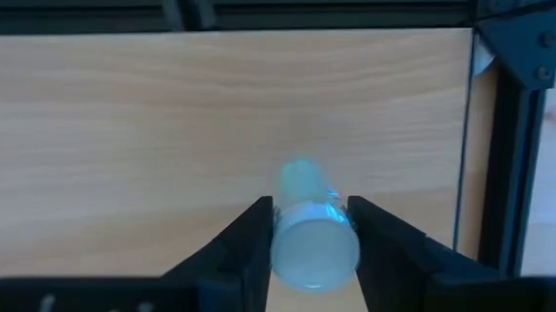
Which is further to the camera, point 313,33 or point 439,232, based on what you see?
point 439,232

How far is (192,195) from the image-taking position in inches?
6.15

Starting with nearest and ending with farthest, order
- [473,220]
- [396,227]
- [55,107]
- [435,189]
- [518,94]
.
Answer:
1. [396,227]
2. [55,107]
3. [435,189]
4. [518,94]
5. [473,220]

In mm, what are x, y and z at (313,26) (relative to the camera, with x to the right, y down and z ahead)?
(19, -70, 169)

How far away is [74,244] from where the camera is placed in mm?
155

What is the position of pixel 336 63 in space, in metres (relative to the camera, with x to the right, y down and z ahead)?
(0.028, -0.045, 0.151)

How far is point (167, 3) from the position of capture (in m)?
0.157

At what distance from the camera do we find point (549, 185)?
23.1 cm

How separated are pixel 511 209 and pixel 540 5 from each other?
129 mm

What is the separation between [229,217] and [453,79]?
135 millimetres

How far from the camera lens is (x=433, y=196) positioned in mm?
171

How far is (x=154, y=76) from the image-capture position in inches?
5.64

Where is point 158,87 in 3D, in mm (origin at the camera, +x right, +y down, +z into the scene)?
(-55, -31, 144)

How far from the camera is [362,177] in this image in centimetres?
16.4

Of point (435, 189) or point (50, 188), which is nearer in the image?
point (50, 188)

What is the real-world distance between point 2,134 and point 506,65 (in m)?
0.269

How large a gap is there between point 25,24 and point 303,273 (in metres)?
0.173

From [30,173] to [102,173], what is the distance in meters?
0.032

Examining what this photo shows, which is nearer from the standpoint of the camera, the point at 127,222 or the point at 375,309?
the point at 375,309

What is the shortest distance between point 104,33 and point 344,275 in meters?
0.157

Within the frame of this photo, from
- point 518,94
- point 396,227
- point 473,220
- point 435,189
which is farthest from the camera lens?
point 473,220

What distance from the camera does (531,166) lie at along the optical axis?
0.207 metres

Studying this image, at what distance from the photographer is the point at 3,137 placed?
0.141 meters
